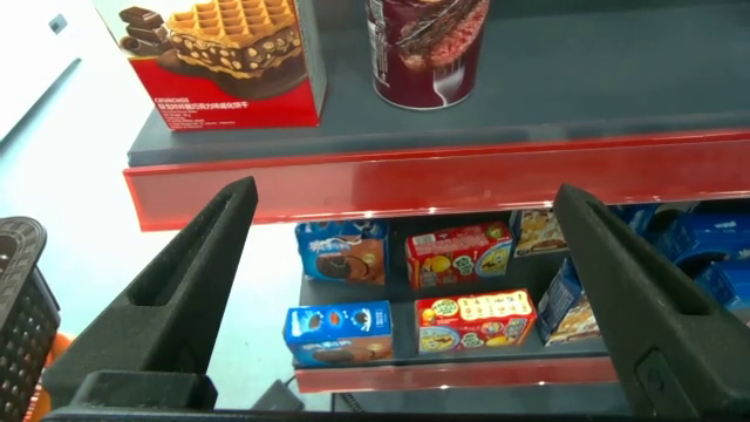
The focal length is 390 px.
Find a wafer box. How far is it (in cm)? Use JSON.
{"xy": [225, 58], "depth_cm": 18.6}
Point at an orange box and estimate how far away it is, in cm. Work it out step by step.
Location: (470, 321)
Endpoints: (417, 327), (535, 315)
Size in pixels = sqrt((535 - 417)^2 + (327 - 315)^2) = 119 px
Actual size: about 14.4 cm
Distance from the camera = focal length * actual size / size in pixels = 390 * 14.4 / 119 = 47.2 cm
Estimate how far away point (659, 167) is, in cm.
20.8
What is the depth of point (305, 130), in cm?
21.5
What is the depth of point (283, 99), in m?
0.204
